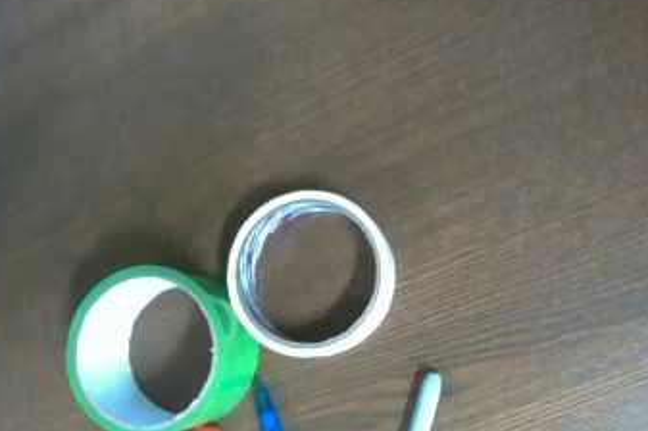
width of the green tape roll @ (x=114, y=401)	9.2 centimetres.
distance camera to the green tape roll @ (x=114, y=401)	33.8 centimetres.
